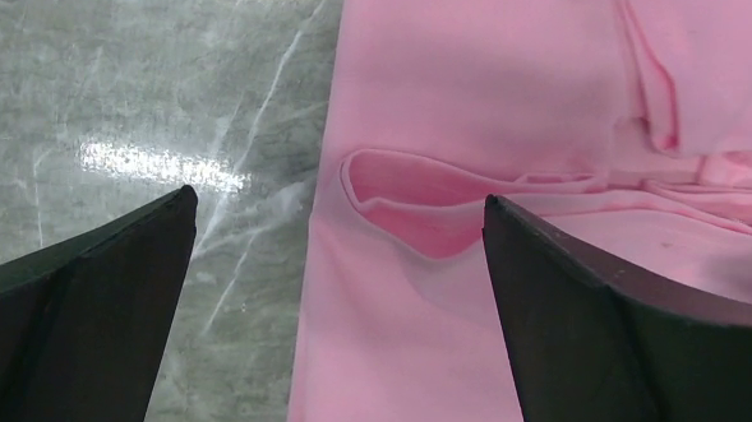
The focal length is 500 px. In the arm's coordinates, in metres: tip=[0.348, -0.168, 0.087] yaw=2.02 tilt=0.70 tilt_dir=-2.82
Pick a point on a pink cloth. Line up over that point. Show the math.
Pink cloth: pixel (554, 33)
Spot straight below the gripper: (328, 154)
Gap right in the image ≈ 0.100 m
Gap up in the image ≈ 0.053 m
Image right, in the arm's axes = (cos(yaw), sin(yaw)) = (cos(2.02), sin(2.02)) = (-0.434, 0.901)
Image up, in the arm's axes = (-sin(yaw), cos(yaw)) = (-0.901, -0.434)
Move = gap right * image right + gap up * image up = 0.100 * (-0.434, 0.901) + 0.053 * (-0.901, -0.434) = (-0.091, 0.067) m
New position = tip + move = (0.348, -0.168) + (-0.091, 0.067) = (0.257, -0.101) m
Distance to move = sqrt((-0.091)^2 + 0.067^2) = 0.113 m
Lined up before the move (within 0.02 m)? 0.113 >= 0.02, so no
